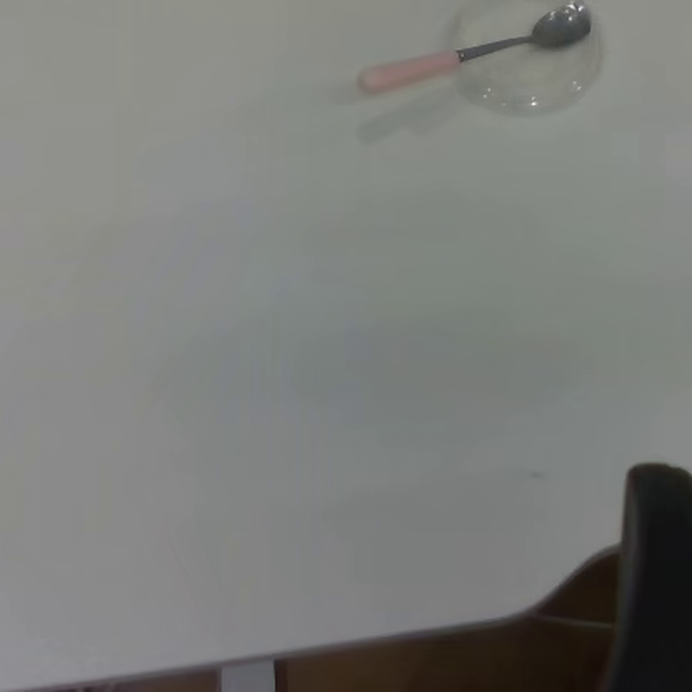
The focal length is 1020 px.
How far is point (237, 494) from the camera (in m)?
0.473
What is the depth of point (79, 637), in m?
0.448
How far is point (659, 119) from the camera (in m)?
0.557
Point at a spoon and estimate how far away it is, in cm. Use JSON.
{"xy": [564, 25], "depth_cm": 57.8}
